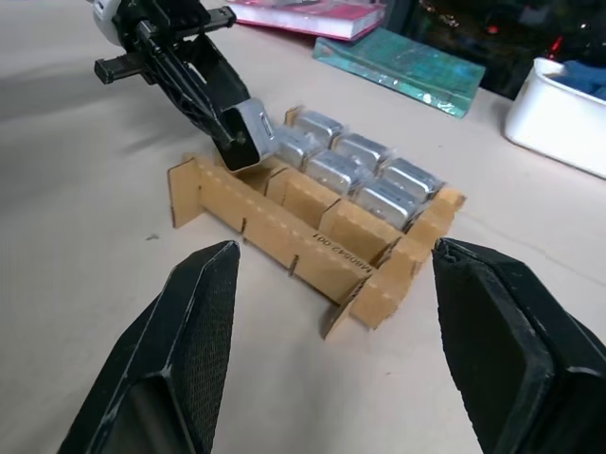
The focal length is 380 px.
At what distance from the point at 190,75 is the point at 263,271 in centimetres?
13.5

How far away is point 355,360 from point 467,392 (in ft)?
0.50

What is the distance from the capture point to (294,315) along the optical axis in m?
0.24

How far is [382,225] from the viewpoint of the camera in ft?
0.88

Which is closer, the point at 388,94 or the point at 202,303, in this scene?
the point at 202,303

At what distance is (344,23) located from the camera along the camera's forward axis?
1.696 ft

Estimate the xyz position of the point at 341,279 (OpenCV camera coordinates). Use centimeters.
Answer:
(2.8, 3.5, 23.9)

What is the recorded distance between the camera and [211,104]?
23.3cm

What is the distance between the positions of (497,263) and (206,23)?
247mm

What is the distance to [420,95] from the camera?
20.65 inches

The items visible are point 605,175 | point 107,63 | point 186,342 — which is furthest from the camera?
point 605,175

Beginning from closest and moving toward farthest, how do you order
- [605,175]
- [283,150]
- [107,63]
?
1. [107,63]
2. [283,150]
3. [605,175]

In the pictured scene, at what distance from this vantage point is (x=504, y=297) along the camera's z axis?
68 mm

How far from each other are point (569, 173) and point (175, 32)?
0.50m

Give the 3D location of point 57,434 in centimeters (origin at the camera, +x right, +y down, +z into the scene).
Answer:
(-11.0, 9.6, 16.9)

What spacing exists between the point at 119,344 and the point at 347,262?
183mm

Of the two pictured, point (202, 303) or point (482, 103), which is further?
point (482, 103)

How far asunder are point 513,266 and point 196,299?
0.06m

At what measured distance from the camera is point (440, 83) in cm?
52.3

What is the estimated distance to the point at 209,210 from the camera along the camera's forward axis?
0.29 m

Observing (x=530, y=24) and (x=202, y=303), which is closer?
(x=202, y=303)

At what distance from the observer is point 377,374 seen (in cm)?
21.9

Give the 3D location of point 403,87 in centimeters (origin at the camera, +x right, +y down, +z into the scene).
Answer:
(15.0, -19.5, 52.7)
